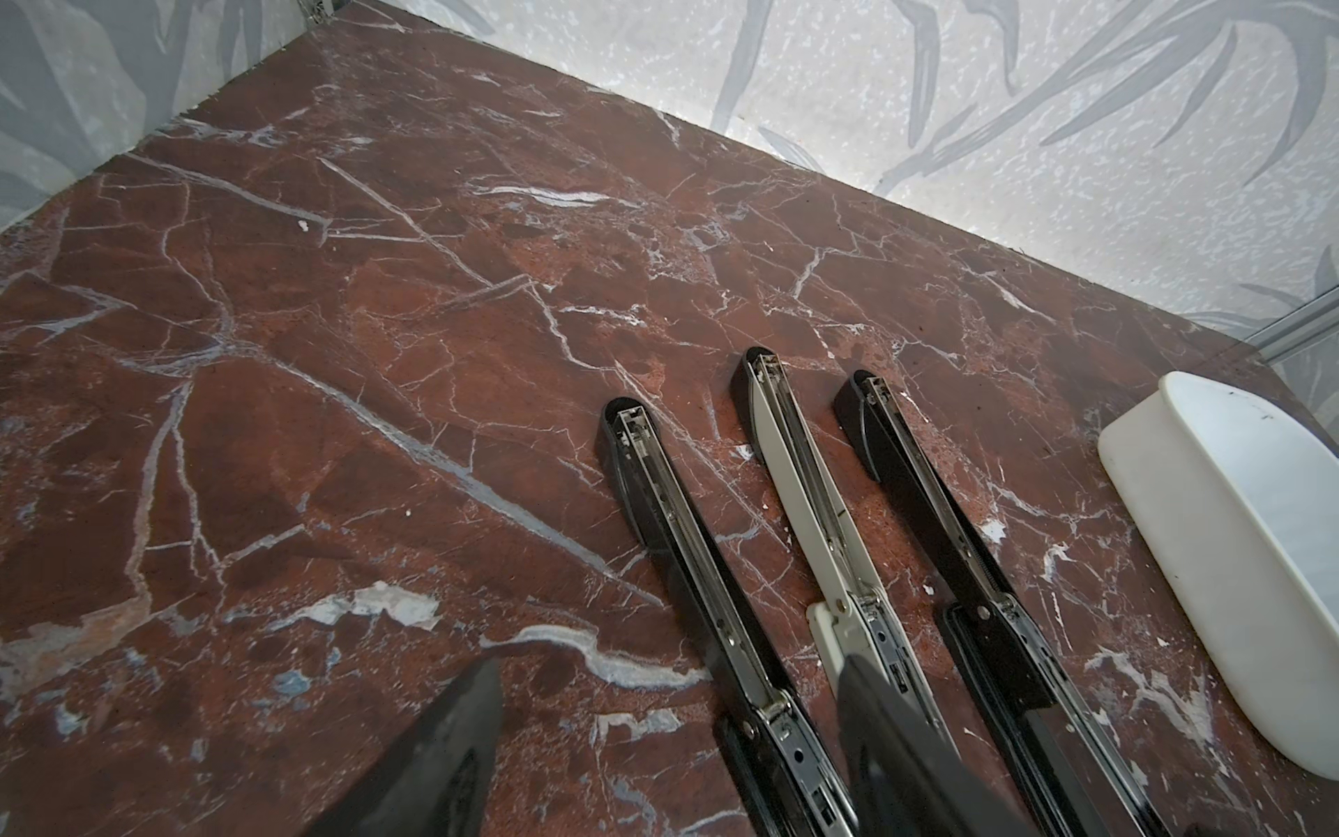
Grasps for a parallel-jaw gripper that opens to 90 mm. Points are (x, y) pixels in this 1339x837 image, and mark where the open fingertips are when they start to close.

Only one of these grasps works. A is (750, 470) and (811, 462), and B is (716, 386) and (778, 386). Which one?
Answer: A

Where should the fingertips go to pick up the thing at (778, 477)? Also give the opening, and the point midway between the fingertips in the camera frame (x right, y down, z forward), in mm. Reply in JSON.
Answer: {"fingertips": [[734, 489], [880, 564]], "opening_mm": 88, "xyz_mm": [75, 56, 252]}

